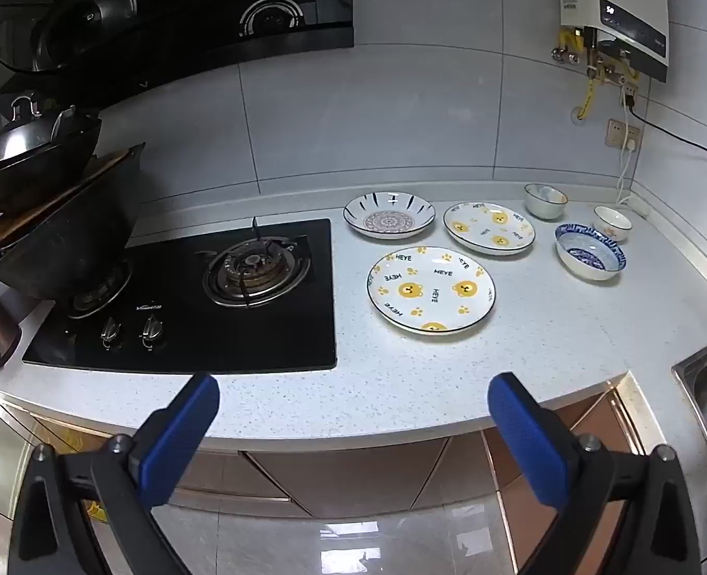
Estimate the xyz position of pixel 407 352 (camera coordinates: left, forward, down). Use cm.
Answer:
(-7.3, 42.8, 8.9)

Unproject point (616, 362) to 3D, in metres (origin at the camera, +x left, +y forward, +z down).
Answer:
(-0.407, 0.364, 0.119)

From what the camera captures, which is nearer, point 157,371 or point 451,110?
point 157,371

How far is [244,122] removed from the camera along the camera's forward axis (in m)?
0.618

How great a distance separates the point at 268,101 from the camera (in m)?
0.594

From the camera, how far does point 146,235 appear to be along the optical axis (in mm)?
737

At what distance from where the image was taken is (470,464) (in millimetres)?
524

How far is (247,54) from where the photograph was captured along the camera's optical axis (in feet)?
1.542

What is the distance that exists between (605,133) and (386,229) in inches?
29.35

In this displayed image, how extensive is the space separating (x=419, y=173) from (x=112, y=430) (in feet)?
2.672

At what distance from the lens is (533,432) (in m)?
0.073

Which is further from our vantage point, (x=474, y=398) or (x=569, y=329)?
(x=569, y=329)

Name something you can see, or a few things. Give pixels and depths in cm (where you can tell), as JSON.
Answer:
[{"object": "blue-patterned bowl", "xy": [589, 252], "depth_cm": 56.1}, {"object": "black gas hob", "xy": [186, 299], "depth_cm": 52.7}, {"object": "large bear-print plate", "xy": [429, 289], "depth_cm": 50.9}, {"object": "small white bowl", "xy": [612, 222], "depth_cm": 62.2}, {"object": "pale bowl", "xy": [544, 199]}]

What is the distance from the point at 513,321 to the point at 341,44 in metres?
0.575

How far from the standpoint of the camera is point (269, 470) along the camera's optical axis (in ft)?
1.494

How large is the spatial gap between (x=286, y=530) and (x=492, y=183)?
1.246m

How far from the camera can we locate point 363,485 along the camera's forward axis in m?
0.543

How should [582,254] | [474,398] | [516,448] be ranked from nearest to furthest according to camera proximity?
[516,448] → [474,398] → [582,254]
